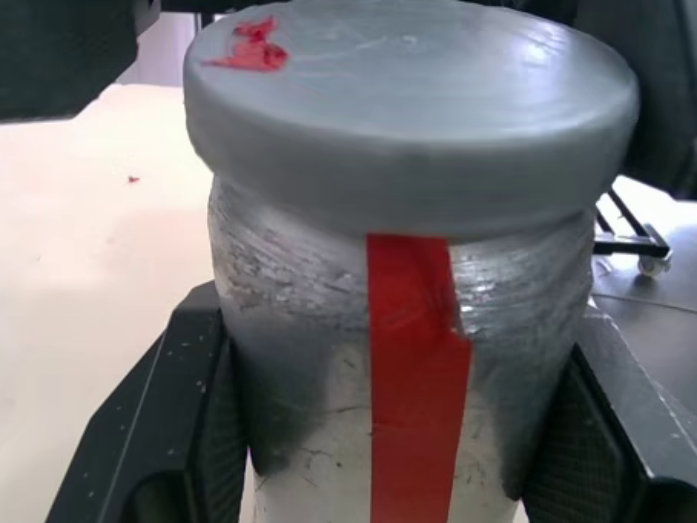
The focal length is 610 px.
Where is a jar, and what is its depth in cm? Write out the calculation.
Pixel: (401, 480)
Edge pixels: (221, 308), (582, 308)
Apparent size = 582 − 221 = 361 px
Physical size ≈ 4.0 cm
Distance = focal length × physical size ÷ apparent size = 610 × 4.0 ÷ 361 = 6.8 cm
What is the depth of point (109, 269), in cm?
38.0
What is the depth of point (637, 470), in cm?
5.8
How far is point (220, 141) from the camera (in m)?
0.058
